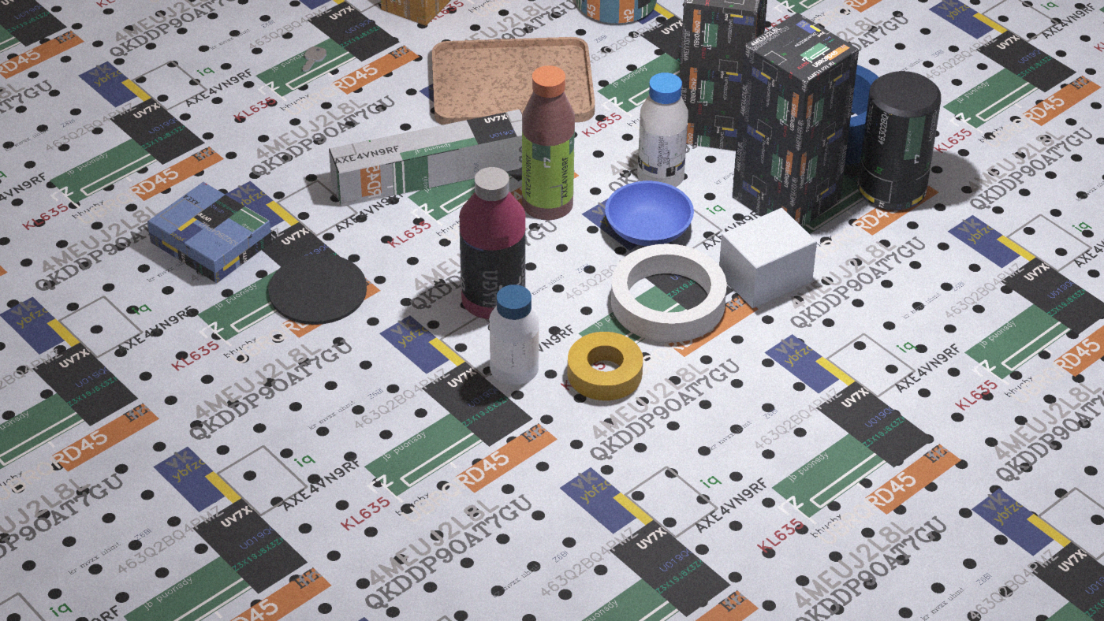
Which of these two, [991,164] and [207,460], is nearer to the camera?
[207,460]

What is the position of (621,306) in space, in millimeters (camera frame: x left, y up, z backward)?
(-62, 4, -2096)

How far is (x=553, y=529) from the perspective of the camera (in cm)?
193.6

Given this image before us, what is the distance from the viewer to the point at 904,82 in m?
2.17

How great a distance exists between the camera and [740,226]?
6.982ft

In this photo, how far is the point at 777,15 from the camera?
7.998 ft

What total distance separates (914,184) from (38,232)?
32.33 inches

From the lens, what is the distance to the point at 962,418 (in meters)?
2.03

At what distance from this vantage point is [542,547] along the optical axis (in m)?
1.92

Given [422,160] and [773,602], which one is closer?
[773,602]

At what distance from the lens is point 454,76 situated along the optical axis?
2356mm

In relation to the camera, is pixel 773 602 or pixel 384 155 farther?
pixel 384 155

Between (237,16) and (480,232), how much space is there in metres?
0.53

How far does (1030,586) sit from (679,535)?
0.29 meters

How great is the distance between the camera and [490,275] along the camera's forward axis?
2074mm

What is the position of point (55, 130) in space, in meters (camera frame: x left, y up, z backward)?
(0.486, 0.177, -2.297)

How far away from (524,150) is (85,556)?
1.832ft
